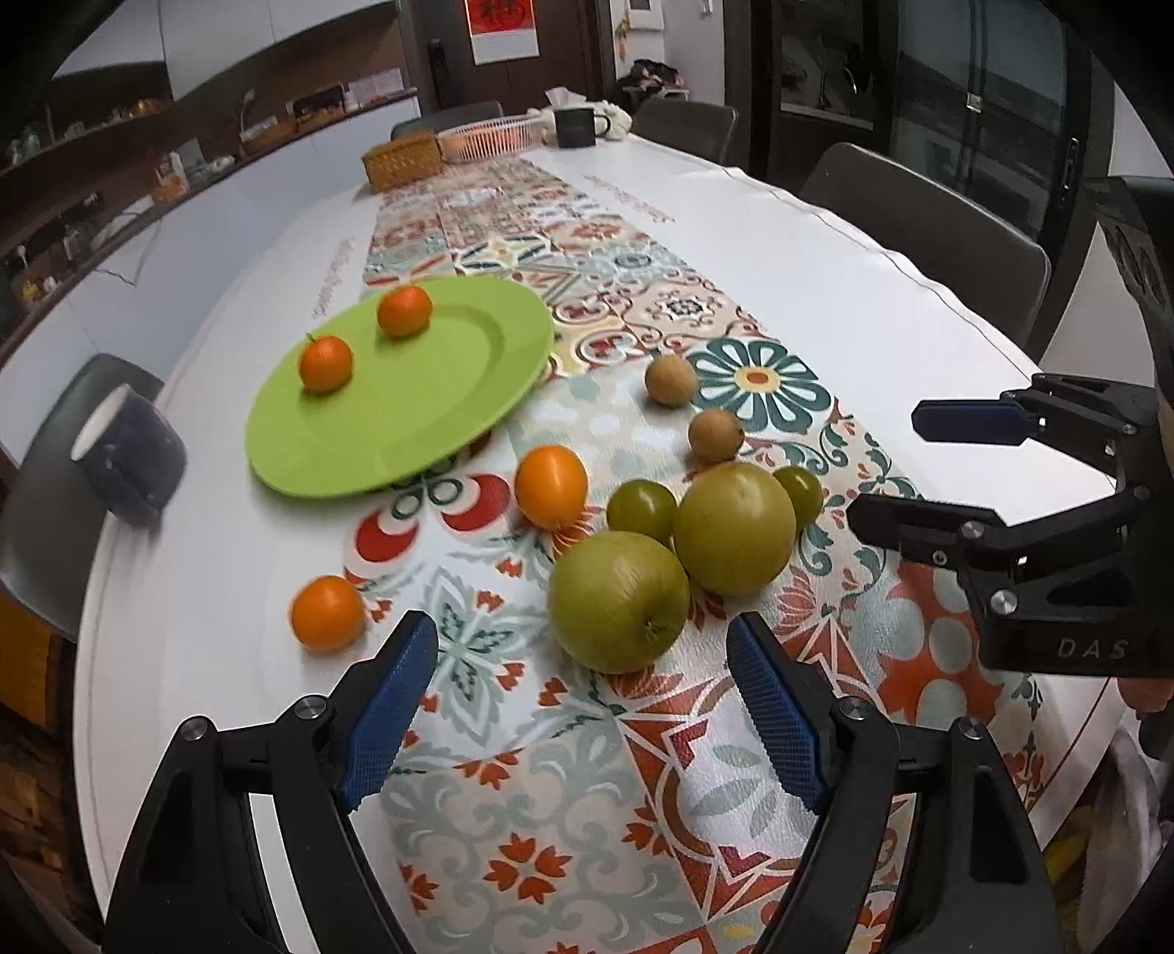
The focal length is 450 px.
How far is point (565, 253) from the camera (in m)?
0.375
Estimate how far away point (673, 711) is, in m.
0.150
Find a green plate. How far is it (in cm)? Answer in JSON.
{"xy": [417, 398], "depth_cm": 25.8}
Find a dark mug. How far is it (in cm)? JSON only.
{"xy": [572, 124], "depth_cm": 70.1}
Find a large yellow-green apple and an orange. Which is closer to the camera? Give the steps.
Large yellow-green apple: pixel (617, 597), depth ≈ 13.3 cm
Orange: pixel (552, 478), depth ≈ 18.3 cm
Depths: 13.3 < 18.3
Closer to the camera: large yellow-green apple
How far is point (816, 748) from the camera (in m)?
0.064
